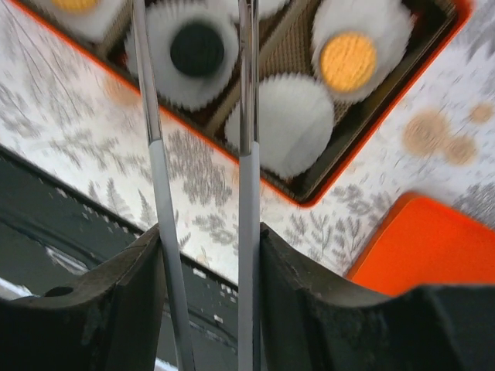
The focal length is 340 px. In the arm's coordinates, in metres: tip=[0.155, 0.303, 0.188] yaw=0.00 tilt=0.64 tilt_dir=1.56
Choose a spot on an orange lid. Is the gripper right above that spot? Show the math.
Orange lid: at (431, 246)
Where the gripper would land: (211, 164)
Offset right in the picture ≈ 0.230 m
Offset up in the picture ≈ -0.088 m
Picture right, in the arm's axes = (cos(yaw), sin(yaw)) = (cos(0.00), sin(0.00)) = (1.000, 0.000)
Picture up, in the arm's axes = (-sin(yaw), cos(yaw)) = (0.000, 1.000)
Move = offset right · picture right + offset up · picture up = 0.230 · (1.000, 0.000) + (-0.088) · (0.000, 1.000) = (0.230, -0.088) m
Target = tip + move = (0.155, 0.303) + (0.230, -0.088) = (0.385, 0.215) m
Distance to move = √(0.230² + (-0.088)²) = 0.246 m
Lined up (within 0.02 m)? 0.246 ≥ 0.02, so no
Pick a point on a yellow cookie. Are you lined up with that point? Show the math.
Yellow cookie: at (347, 59)
Where the gripper would land: (211, 164)
Offset right in the picture ≈ 0.118 m
Offset up in the picture ≈ 0.094 m
Picture right, in the arm's axes = (cos(yaw), sin(yaw)) = (cos(0.00), sin(0.00)) = (1.000, 0.000)
Picture up, in the arm's axes = (-sin(yaw), cos(yaw)) = (0.000, 1.000)
Move = offset right · picture right + offset up · picture up = 0.118 · (1.000, 0.000) + 0.094 · (0.000, 1.000) = (0.118, 0.094) m
Target = tip + move = (0.155, 0.303) + (0.118, 0.094) = (0.273, 0.397) m
Distance to move = √(0.118² + 0.094²) = 0.151 m
Lined up (within 0.02 m)? 0.151 ≥ 0.02, so no
